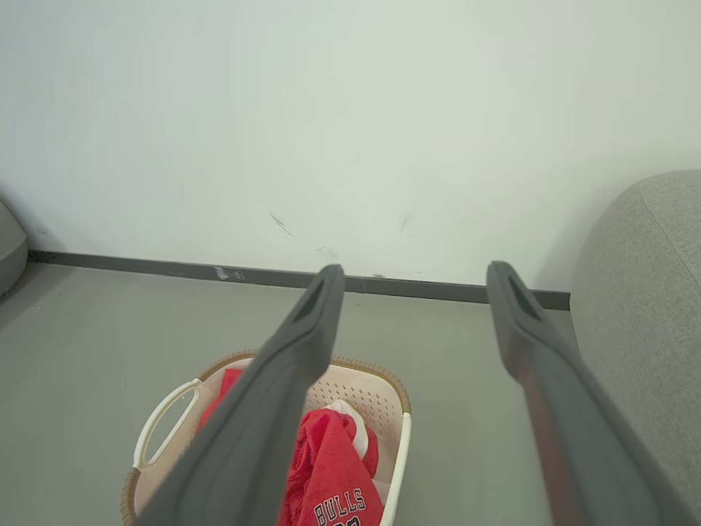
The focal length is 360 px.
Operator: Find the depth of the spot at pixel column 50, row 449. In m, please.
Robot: 0.633
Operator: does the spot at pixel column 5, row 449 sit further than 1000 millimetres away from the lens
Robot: No.
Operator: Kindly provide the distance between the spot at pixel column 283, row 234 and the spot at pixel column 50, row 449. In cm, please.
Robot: 52.7
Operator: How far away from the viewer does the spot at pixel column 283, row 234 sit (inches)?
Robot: 29.8
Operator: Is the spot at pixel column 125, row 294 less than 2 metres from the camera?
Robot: Yes.
